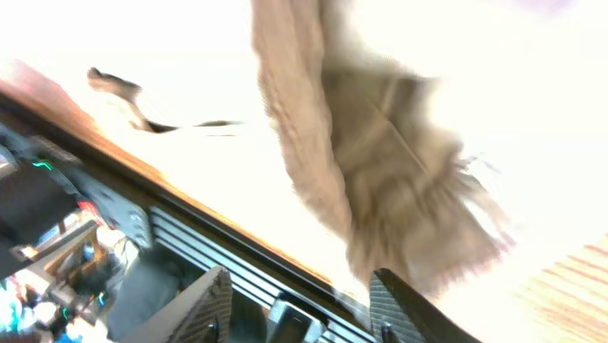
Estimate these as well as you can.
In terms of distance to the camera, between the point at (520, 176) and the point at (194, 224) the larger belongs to the point at (194, 224).
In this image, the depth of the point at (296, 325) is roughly 27.2 cm.
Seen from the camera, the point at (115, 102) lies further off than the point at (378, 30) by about 11.1 cm.
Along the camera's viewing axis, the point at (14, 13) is 22.6 cm out.
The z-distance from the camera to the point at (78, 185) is 28.9 cm.
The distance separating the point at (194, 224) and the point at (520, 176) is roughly 24.2 cm.
